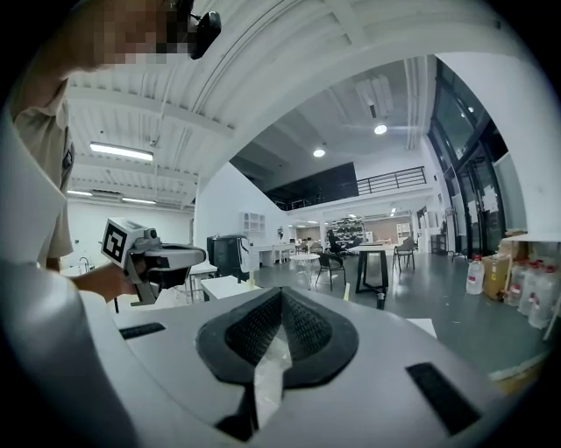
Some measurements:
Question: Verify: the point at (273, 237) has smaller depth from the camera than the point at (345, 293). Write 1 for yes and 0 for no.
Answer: 0

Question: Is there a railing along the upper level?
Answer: Yes, there is.

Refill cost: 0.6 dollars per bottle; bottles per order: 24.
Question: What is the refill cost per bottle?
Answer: 0.6 dollars

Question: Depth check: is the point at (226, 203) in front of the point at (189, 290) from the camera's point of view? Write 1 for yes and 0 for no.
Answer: 0

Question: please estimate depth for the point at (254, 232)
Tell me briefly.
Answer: It's roughly 4.70 metres from the lens.

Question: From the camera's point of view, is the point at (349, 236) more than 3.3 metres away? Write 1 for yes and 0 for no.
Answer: 1

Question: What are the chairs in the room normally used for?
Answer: Chairs are normally used for sitting on.

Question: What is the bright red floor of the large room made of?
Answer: The floor isn't bright red; it is a grey-green colour.

